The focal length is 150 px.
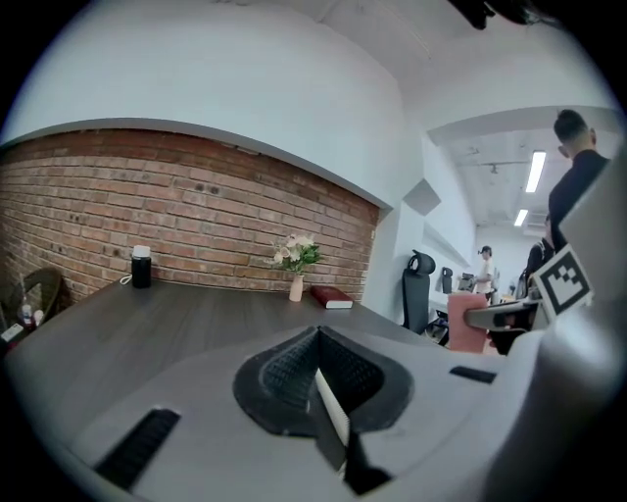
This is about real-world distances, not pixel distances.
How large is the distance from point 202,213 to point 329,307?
727 millimetres

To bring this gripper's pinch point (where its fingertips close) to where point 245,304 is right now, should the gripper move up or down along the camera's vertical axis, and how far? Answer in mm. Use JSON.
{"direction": "down", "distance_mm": 155}

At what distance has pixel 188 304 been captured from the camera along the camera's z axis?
40.0 centimetres

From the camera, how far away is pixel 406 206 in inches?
37.32

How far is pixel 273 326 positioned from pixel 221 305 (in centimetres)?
21.9

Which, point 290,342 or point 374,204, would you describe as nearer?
point 290,342

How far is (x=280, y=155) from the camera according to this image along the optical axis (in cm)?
60.3

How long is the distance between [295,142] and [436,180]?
106.0cm

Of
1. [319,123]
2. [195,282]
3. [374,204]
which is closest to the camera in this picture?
[195,282]

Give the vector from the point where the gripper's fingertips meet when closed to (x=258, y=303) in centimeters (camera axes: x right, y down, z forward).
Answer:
(-24.9, 16.2, 46.4)

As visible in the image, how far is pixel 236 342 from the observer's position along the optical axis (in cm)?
31.6

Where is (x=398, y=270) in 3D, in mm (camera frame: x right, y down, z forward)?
(583, 127, 958)

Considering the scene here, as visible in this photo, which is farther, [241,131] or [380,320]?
[380,320]

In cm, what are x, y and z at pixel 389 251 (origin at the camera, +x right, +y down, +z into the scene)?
(50.9, -0.5, 95.6)

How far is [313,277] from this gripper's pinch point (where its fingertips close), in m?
0.759

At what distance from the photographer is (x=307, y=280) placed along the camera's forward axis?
846mm

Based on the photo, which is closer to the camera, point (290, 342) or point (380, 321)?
point (290, 342)

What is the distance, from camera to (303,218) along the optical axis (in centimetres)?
78.9

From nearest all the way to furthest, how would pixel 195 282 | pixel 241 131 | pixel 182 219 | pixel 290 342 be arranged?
pixel 290 342 < pixel 241 131 < pixel 182 219 < pixel 195 282

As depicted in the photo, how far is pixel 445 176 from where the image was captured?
1590 millimetres

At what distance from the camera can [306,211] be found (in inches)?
31.22

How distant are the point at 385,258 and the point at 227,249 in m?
0.967

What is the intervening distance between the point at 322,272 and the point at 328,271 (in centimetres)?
4.2

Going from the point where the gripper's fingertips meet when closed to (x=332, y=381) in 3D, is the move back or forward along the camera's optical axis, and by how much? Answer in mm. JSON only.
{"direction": "back", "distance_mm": 29}

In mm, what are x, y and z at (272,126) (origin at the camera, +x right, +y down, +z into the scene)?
(-188, -550, 518)

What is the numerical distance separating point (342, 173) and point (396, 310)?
1028 mm

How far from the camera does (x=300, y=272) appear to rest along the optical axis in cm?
64.4
